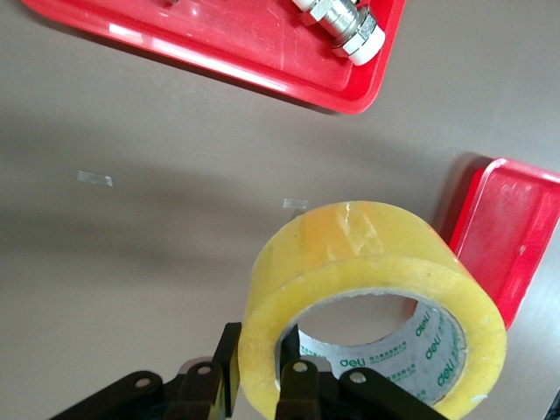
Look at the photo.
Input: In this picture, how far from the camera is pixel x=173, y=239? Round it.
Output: 36 centimeters
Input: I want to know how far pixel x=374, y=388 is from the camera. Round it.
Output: 10 centimeters
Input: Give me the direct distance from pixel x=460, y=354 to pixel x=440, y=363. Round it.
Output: 2 centimeters
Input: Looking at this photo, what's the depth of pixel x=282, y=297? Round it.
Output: 13 centimeters
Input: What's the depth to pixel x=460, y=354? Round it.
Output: 14 centimeters
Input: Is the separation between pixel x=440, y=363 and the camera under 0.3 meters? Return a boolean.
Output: true
